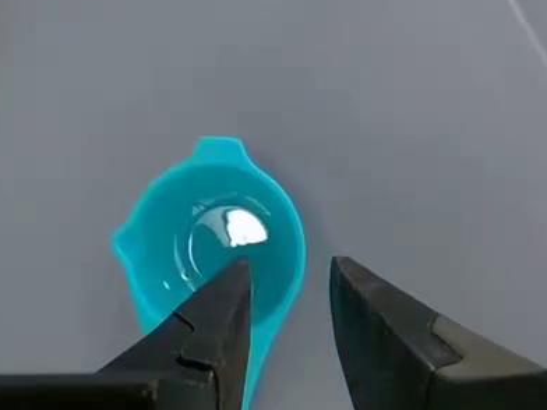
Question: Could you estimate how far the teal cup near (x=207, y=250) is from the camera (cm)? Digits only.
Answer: 18.6

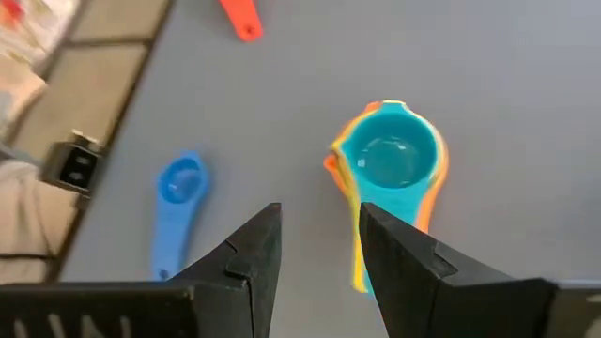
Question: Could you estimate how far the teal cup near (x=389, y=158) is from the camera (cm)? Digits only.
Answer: 25.4

